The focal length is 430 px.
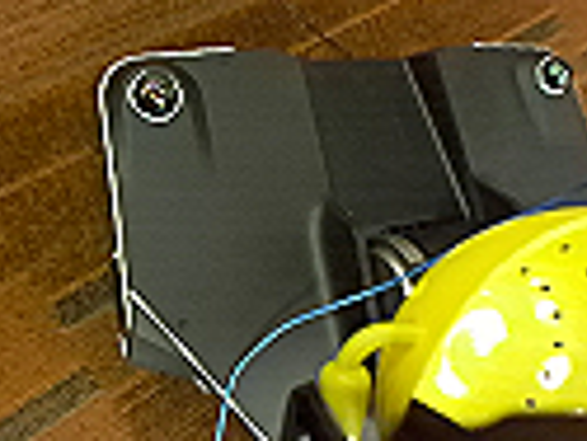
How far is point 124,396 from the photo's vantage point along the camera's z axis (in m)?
0.660

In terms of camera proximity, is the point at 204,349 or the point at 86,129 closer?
the point at 204,349

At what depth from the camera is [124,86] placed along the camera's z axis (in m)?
0.417

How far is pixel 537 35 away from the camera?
1024 mm

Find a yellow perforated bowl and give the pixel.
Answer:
(547, 321)

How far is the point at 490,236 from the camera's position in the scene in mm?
128

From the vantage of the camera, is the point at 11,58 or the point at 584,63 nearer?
the point at 11,58

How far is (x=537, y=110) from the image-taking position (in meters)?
0.602

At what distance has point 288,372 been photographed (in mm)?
401

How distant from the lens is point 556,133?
60.3cm

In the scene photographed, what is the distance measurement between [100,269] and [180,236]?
0.332 meters

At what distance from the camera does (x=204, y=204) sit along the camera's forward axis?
42.2 cm

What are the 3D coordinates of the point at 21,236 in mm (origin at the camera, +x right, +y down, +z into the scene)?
(-422, 26, 643)

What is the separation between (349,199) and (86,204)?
434 millimetres

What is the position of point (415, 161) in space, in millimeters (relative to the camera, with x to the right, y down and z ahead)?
(154, -75, 548)

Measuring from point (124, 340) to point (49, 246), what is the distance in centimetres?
34.2

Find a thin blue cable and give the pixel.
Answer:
(363, 293)

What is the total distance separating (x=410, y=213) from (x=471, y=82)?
215mm

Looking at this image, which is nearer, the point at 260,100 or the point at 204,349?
the point at 204,349
